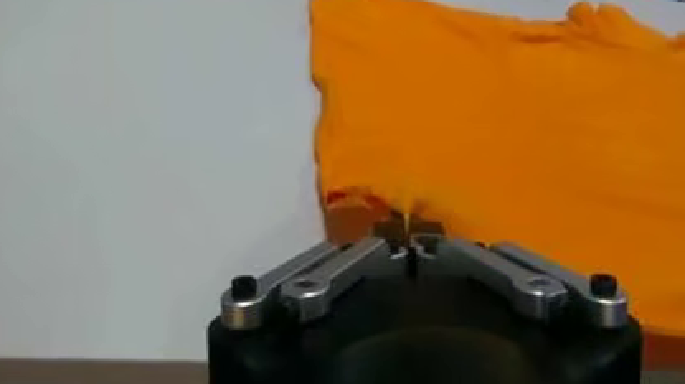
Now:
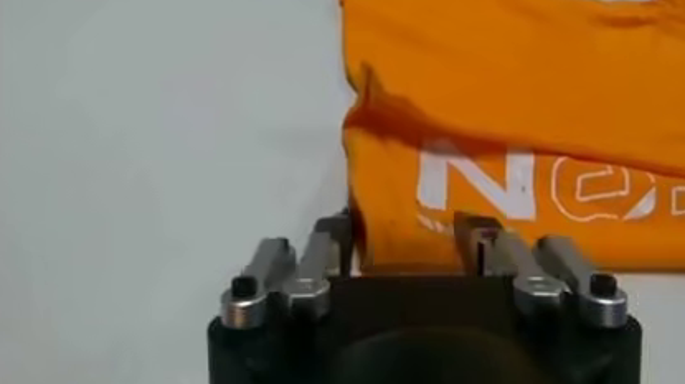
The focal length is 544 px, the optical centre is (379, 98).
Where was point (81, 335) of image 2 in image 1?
[140, 230]
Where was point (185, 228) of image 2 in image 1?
[200, 174]
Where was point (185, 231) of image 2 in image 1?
[200, 176]
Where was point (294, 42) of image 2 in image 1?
[274, 51]
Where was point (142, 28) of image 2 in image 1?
[159, 40]
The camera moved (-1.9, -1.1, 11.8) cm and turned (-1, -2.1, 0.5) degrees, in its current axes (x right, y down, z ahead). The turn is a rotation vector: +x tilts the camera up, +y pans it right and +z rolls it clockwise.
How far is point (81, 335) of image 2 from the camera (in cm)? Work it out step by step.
Match in image 1: (140, 230)
Lens distortion: small
Without the rotation = (140, 230) rotated by (1, 2.1, -0.5) degrees = (165, 220)
Disparity in y = 220 - 335 = -115 px
Pixels from centre = 220 - 98 = 122 px
Depth = (focal length × move down - pixels from centre × move ahead) / disparity = (544 × (-1.1) - 122 × 11.8) / (-115) = (-598.4 - 1439.6) / (-115) = -2038 / (-115) = 17.7 cm
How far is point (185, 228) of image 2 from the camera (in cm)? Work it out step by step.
Match in image 1: (200, 174)
Lens distortion: small
Without the rotation = (200, 174) rotated by (1, 2.1, -0.5) degrees = (223, 165)
Disparity in y = 165 - 228 = -63 px
Pixels from centre = 165 - 98 = 67 px
Depth = (focal length × move down - pixels from centre × move ahead) / disparity = (544 × (-1.1) - 67 × 11.8) / (-63) = (-598.4 - 790.6) / (-63) = -1389 / (-63) = 22.0 cm
